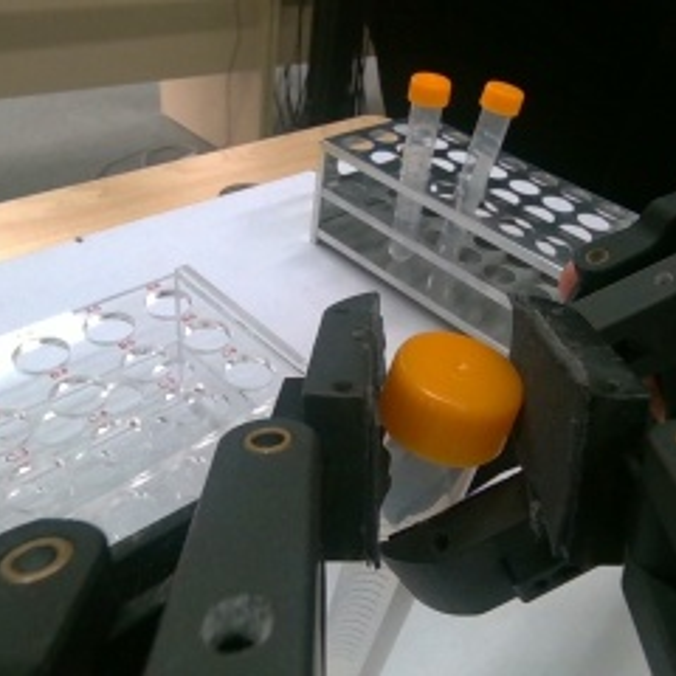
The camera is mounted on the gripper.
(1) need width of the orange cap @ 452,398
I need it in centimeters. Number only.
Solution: 2.0
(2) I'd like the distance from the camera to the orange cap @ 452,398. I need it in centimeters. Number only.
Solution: 9.4
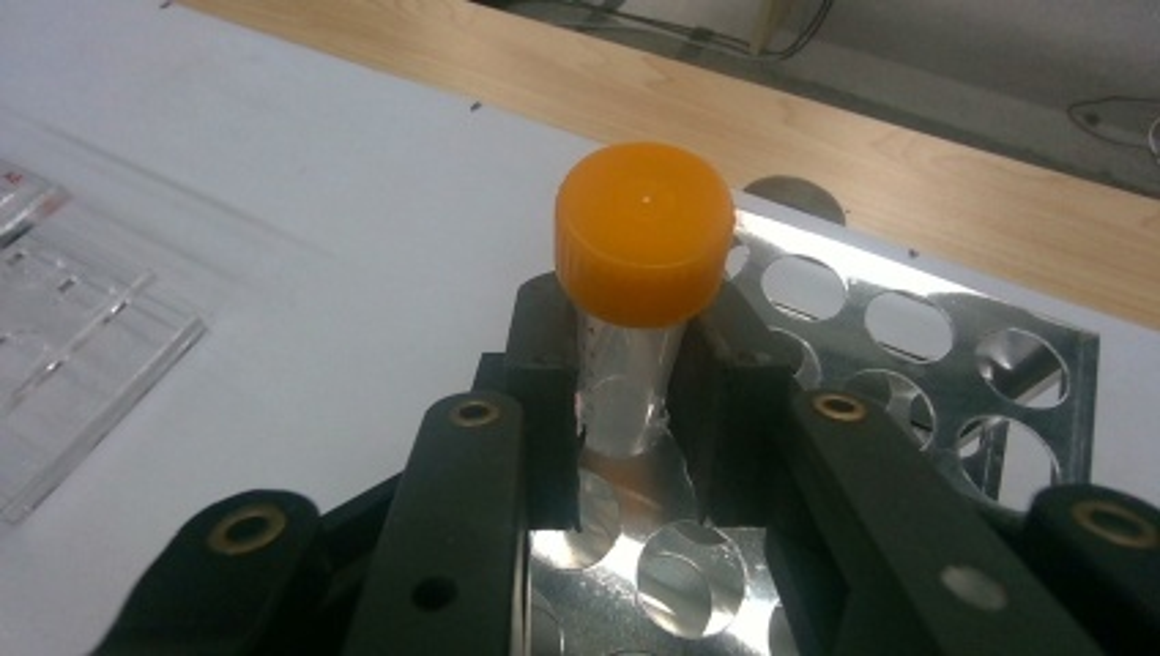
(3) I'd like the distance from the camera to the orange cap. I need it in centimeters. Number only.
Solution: 6.0
